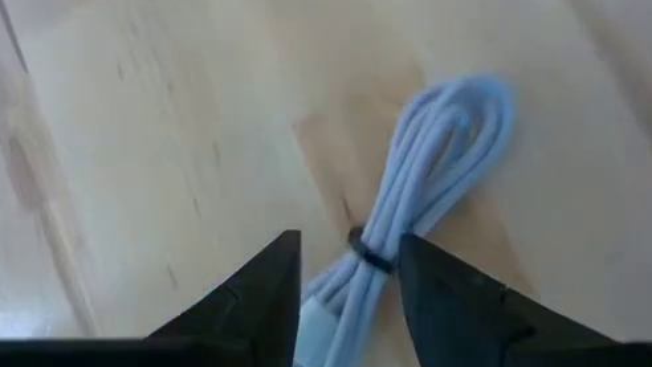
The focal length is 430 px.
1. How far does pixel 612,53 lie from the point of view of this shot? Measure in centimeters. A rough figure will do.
It's 12 centimeters away.
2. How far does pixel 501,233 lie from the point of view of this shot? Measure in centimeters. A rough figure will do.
It's 12 centimeters away.
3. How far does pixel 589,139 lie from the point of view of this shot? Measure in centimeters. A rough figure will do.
It's 12 centimeters away.
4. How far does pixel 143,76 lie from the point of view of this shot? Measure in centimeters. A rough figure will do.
It's 15 centimeters away.
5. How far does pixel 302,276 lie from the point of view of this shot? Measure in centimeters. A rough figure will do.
It's 14 centimeters away.
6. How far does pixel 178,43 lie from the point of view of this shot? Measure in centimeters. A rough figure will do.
It's 15 centimeters away.
